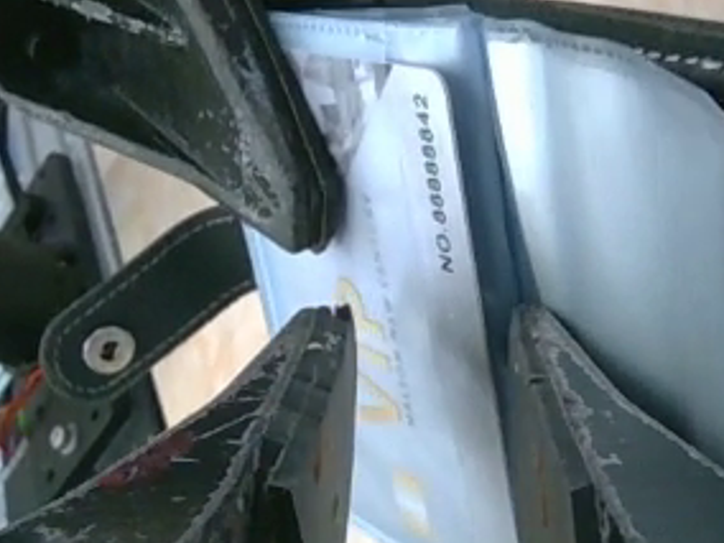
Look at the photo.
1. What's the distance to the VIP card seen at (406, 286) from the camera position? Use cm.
15.7 centimeters.
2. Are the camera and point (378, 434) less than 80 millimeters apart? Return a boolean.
False
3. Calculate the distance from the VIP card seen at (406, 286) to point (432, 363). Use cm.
1.2 centimeters.
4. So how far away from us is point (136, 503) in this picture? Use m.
0.085 meters.
